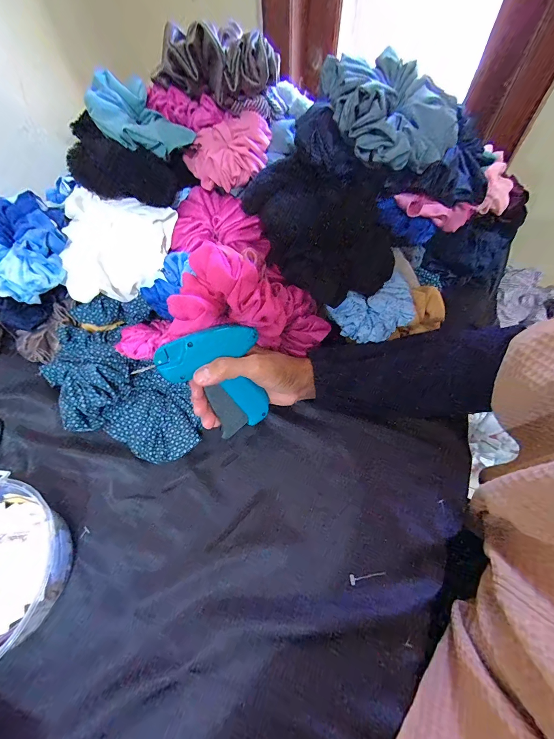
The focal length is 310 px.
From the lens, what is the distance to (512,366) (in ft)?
0.951

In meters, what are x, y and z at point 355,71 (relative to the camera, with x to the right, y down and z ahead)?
(0.068, -0.258, 0.265)

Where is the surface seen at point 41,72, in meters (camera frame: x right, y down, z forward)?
(-0.379, -0.477, 0.492)

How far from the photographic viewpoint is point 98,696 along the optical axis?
23.8 centimetres

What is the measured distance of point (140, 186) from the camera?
350 mm

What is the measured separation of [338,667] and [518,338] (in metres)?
0.329

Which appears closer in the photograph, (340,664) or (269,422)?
(340,664)

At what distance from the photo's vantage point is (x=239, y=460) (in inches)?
13.34

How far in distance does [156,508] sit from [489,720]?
0.962ft

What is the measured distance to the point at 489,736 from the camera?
18.6 cm

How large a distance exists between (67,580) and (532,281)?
87.8cm

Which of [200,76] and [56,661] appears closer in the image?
[56,661]

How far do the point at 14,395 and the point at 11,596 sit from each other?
231 mm

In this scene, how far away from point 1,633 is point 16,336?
1.091 feet

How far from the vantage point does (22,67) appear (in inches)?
18.84

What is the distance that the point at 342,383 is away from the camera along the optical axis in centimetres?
36.8

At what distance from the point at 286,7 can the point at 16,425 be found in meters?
0.767

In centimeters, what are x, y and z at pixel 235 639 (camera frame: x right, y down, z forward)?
(-3.4, 22.4, 25.5)

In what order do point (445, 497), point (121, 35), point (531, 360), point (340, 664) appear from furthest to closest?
1. point (121, 35)
2. point (445, 497)
3. point (531, 360)
4. point (340, 664)

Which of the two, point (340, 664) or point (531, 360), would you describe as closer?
point (340, 664)

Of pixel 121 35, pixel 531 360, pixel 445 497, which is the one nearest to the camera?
pixel 531 360

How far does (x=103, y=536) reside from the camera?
299mm

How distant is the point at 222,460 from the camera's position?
337mm
